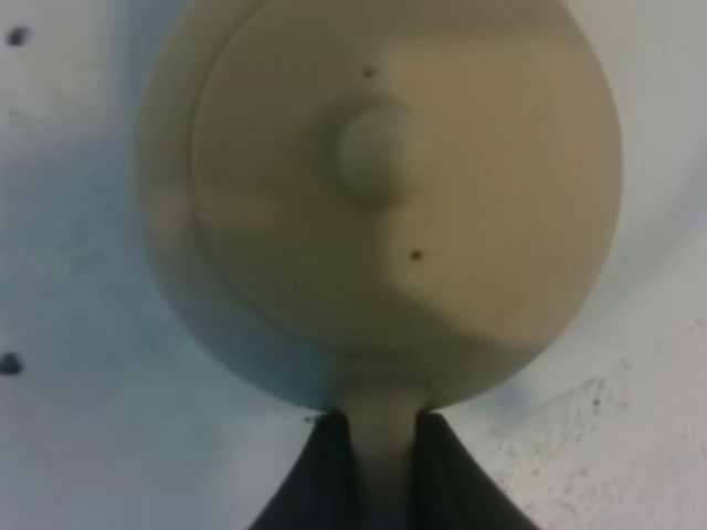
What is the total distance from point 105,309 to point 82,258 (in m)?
0.016

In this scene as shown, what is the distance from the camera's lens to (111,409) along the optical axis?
0.200 metres

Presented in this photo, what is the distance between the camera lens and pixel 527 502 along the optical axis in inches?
7.84

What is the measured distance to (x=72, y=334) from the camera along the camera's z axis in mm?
199

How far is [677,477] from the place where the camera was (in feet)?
0.652

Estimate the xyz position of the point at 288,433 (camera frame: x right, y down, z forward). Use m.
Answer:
(-0.019, 0.050, 0.198)

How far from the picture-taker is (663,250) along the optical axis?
196mm

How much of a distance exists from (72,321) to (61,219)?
1.19 inches

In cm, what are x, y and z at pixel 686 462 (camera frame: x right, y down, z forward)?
(9.7, 5.8, 19.8)

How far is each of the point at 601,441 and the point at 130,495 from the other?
0.140 meters

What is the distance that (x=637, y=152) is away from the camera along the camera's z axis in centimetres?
19.6

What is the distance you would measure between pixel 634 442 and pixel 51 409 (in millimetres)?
172

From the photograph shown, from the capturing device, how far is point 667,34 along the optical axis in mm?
196

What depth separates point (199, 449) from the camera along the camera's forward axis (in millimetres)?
200

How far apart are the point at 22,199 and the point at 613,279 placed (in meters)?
0.174

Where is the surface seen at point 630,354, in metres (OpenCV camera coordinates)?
(0.080, 0.027, 0.197)

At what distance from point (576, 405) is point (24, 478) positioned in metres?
0.165

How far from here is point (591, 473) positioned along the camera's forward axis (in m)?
0.199
